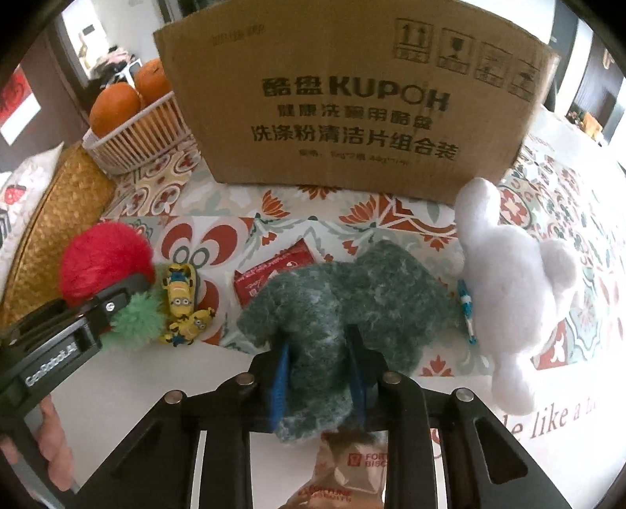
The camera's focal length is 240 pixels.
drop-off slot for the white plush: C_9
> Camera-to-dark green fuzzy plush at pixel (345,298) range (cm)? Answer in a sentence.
The dark green fuzzy plush at pixel (345,298) sits about 11.7 centimetres away.
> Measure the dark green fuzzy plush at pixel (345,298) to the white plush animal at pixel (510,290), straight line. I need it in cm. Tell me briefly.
Around 8.8 centimetres.
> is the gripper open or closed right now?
partly open, around the green plush
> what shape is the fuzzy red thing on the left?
round, like a ball
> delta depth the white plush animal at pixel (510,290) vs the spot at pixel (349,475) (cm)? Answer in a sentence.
That's about 2.2 centimetres.
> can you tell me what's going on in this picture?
a black gripper is at a dark green fuzzy plush on a patterned tabletop, with a white plush, small yellow figures, a red fuzzy ball, a basket of oranges and a cardboard box around it.
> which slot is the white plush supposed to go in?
it should go in slot C_9.
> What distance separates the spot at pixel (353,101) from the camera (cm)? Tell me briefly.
11.4 centimetres, roughly.
